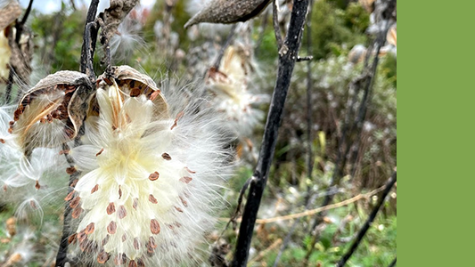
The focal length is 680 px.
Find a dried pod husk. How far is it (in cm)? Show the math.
Pixel: (51, 110)
Opposite edges: (20, 144), (85, 76)
Size in the image = sqrt((85 - 20)^2 + (144 - 76)^2) = 94 px
Real size: about 5.0 cm
Depth = focal length * real size / size in the image = 680 * 5.0 / 94 = 36.2 cm
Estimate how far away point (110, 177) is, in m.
0.37
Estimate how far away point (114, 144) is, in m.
0.37
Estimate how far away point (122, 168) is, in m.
0.37
